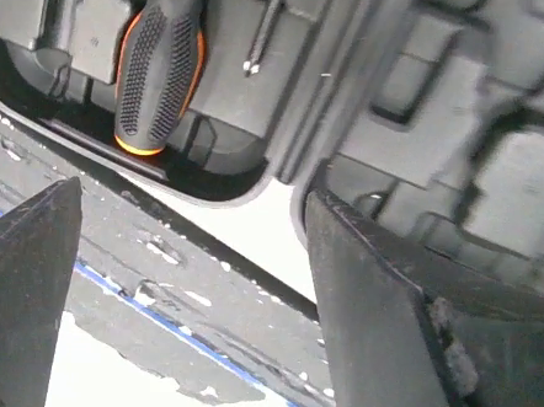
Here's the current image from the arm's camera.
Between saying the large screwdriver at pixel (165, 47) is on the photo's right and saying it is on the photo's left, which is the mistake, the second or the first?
The first.
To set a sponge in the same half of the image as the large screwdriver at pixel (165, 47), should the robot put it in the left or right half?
Left.
